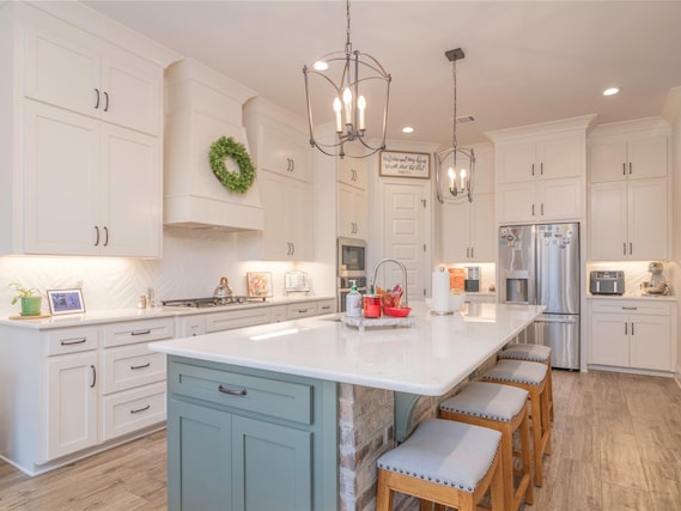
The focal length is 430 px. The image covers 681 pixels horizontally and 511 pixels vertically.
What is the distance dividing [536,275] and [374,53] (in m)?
3.25

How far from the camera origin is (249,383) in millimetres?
1552

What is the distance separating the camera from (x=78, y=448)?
104 inches

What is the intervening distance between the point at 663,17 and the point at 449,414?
302cm

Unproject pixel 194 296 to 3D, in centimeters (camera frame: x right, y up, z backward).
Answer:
(-136, -38, -406)

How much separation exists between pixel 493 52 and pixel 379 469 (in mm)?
3170

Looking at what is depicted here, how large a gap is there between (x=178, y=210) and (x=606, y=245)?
475cm

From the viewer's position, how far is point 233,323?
3679 millimetres

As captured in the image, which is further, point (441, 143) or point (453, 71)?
point (441, 143)

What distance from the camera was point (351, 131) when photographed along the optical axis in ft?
6.39

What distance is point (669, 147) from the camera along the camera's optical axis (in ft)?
15.9

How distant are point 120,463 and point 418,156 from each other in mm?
4776

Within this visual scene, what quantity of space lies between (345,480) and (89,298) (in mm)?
2655

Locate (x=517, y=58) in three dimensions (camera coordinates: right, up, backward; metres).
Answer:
(1.42, 1.58, -3.47)

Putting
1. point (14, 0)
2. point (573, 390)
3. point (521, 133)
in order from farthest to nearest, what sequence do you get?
point (521, 133) → point (573, 390) → point (14, 0)

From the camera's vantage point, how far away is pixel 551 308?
5059 mm

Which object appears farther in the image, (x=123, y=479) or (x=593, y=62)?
(x=593, y=62)

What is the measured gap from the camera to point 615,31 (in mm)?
3085

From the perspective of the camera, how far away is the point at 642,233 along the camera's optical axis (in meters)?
4.96

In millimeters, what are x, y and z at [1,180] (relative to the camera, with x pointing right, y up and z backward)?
(-2086, 464, -2698)

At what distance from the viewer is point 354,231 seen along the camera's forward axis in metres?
5.40

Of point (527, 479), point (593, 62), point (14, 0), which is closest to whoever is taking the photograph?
point (527, 479)

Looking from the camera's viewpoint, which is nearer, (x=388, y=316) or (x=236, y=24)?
(x=388, y=316)
